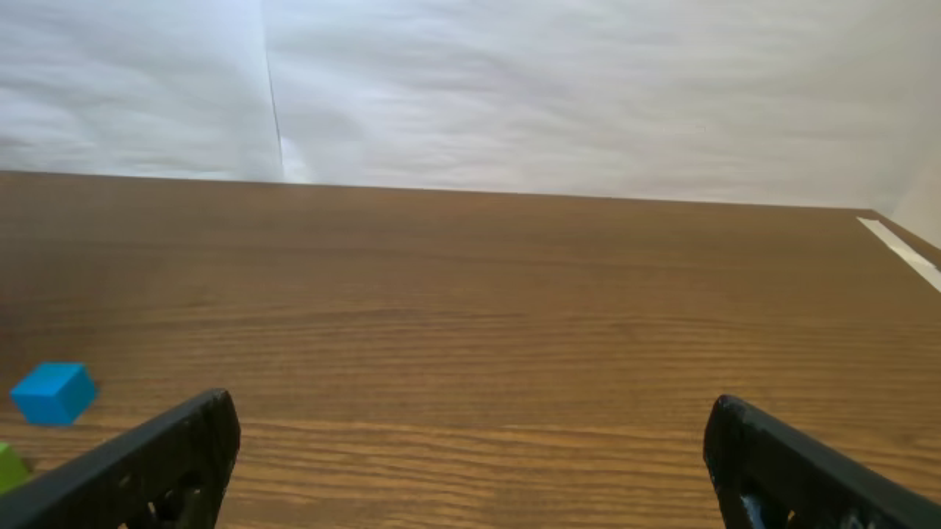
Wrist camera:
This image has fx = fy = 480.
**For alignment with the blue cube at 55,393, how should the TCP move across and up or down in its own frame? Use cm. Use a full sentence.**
It's 25.3 cm left and 12.8 cm down in the gripper's frame.

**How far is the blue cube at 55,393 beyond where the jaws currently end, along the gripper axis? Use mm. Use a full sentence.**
Counting only the direction the gripper points, the blue cube at 55,393 is ahead of the jaw tips by 141 mm.

